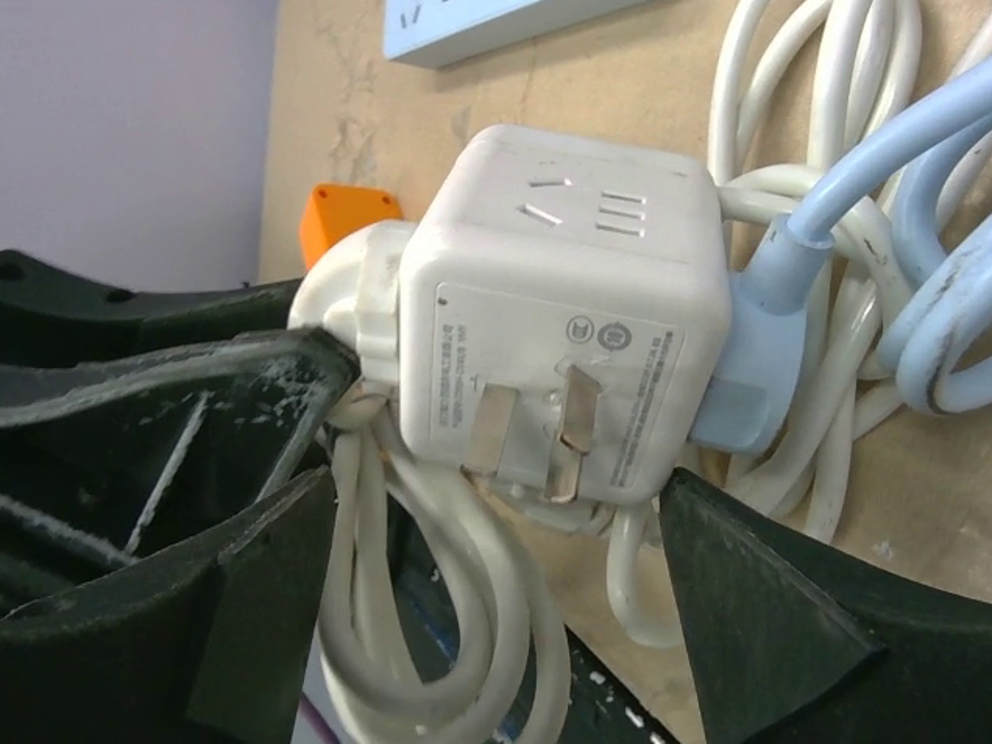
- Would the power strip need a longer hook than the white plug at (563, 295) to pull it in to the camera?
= yes
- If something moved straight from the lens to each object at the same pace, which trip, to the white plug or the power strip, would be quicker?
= the white plug
